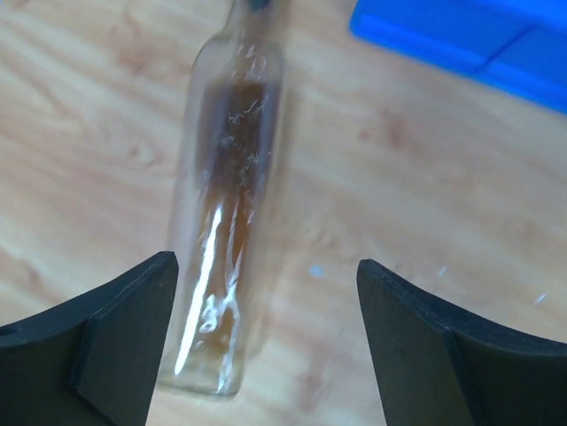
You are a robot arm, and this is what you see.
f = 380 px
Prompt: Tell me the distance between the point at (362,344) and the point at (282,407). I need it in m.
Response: 0.07 meters.

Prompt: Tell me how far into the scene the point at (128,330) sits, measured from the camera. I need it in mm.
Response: 98 millimeters.

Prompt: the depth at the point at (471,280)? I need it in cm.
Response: 25 centimeters.

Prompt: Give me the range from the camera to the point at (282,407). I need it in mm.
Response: 257 millimeters.

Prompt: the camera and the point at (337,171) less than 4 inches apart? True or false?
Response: False.

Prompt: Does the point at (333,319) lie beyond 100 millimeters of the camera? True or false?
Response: True.

